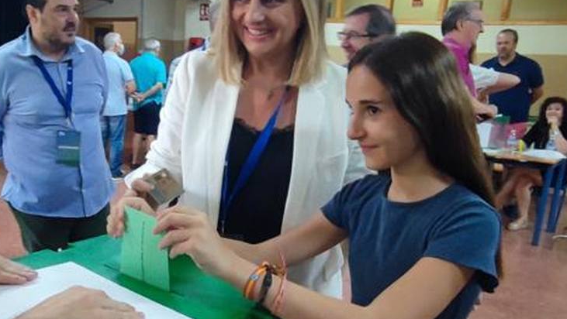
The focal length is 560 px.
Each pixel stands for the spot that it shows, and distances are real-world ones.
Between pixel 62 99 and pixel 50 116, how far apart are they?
9cm

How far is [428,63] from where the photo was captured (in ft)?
3.33

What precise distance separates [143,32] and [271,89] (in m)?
8.97

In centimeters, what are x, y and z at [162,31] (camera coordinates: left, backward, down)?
(218, -1000, -224)

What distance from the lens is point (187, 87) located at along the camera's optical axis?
145cm

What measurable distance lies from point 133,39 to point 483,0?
225 inches

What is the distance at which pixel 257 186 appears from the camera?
1359 millimetres

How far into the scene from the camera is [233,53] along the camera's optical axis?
1.41m

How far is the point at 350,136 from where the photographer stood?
107 centimetres

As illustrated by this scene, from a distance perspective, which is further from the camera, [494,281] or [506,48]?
[506,48]

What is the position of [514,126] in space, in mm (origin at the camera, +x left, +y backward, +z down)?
(-2068, -5514, -272)

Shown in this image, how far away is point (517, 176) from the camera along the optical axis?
580cm

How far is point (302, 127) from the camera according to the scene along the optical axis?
1325mm

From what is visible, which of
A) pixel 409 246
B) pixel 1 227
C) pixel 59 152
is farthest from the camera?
pixel 1 227

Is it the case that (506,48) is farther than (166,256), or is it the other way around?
(506,48)

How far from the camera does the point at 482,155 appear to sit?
107 centimetres

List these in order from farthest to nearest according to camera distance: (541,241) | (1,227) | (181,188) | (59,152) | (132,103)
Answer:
(132,103)
(541,241)
(1,227)
(59,152)
(181,188)

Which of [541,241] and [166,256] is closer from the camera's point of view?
[166,256]

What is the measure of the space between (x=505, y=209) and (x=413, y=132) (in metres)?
5.32

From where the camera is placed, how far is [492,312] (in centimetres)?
353

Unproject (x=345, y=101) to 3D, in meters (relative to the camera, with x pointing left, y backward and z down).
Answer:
(-0.14, -1.38, -0.13)

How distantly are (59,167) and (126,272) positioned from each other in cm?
155

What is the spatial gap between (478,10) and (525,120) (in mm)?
2287
